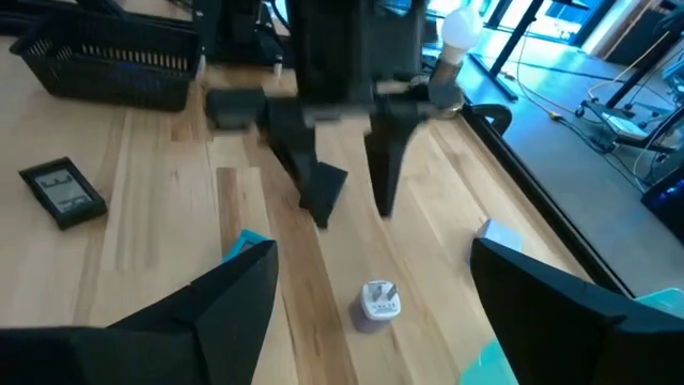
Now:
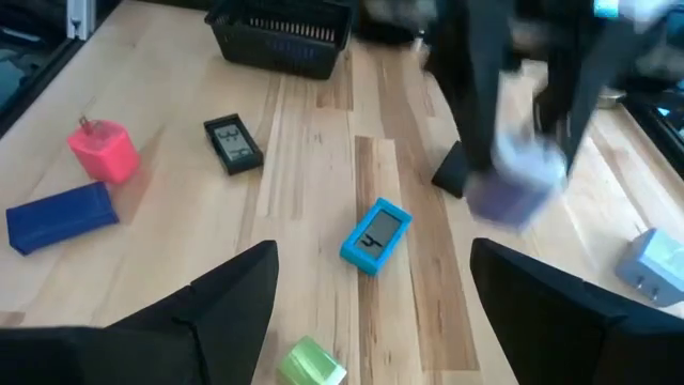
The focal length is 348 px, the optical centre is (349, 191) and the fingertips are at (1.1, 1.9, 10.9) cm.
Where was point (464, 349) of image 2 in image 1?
[343, 369]
